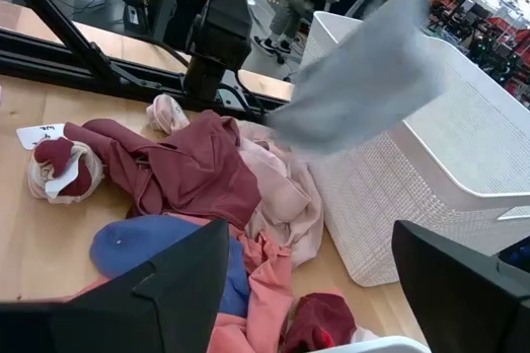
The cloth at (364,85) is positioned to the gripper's right.
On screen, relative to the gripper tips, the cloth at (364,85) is higher.
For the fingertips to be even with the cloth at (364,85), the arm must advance 0.160m.
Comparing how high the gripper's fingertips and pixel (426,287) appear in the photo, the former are higher.
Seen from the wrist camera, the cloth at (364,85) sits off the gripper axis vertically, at 0.037m up.
